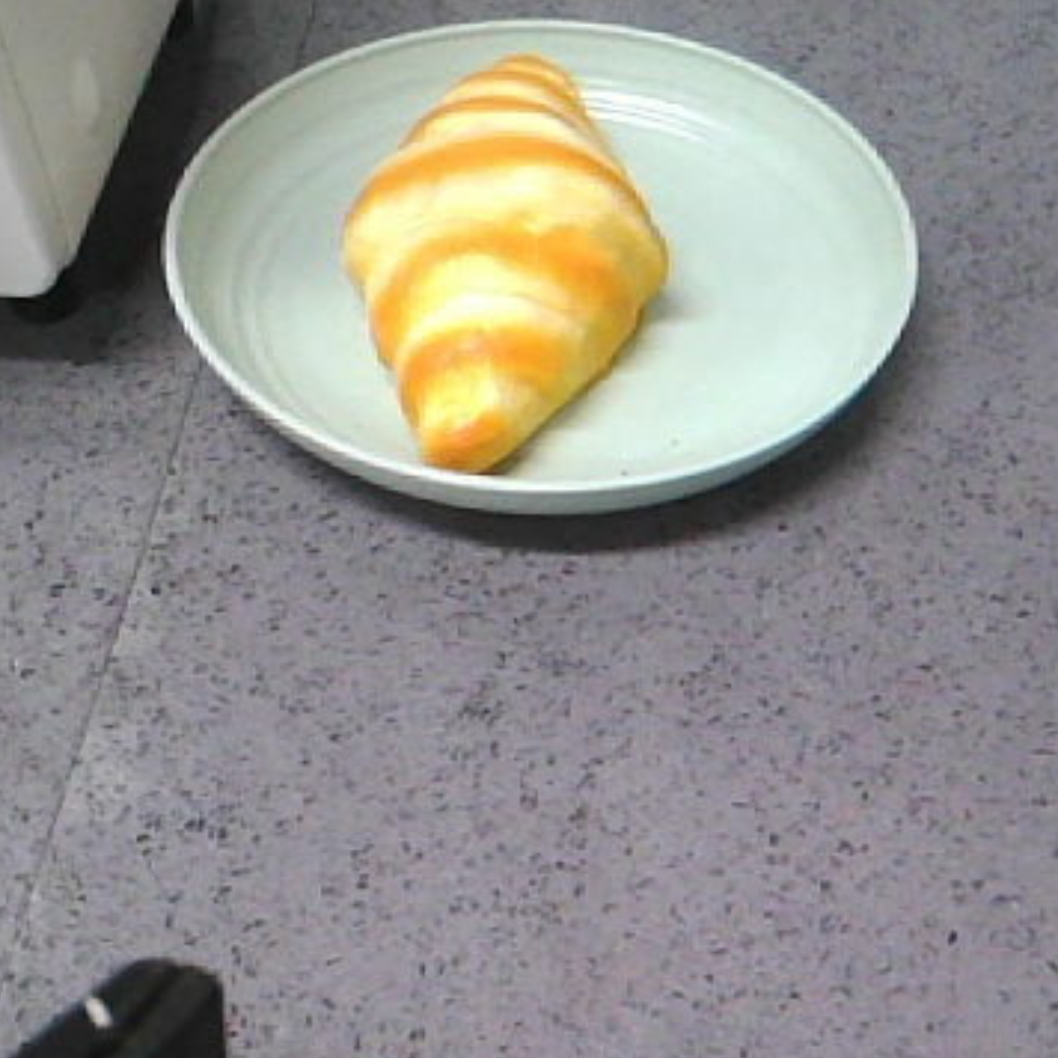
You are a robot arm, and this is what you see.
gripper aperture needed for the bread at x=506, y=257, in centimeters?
It measures about 7.5 cm.

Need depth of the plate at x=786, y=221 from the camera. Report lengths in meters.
I'd estimate 0.423 m.

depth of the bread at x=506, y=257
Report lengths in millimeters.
It's roughly 357 mm from the lens.

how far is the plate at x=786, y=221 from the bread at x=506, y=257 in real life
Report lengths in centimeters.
10.4 cm

